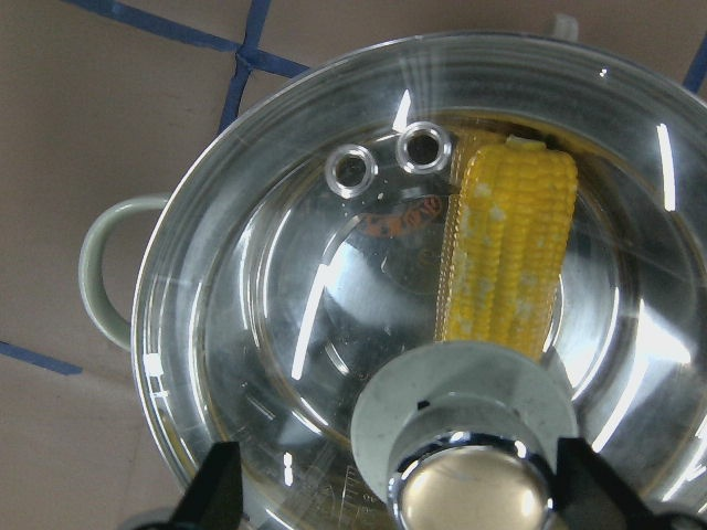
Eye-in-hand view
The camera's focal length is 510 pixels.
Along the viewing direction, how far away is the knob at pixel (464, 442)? about 14 cm
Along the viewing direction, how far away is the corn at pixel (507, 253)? about 22 cm
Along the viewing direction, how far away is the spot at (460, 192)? about 26 cm
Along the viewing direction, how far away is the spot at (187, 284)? about 20 cm
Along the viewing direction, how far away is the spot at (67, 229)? about 33 cm
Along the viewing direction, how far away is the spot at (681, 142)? about 17 cm
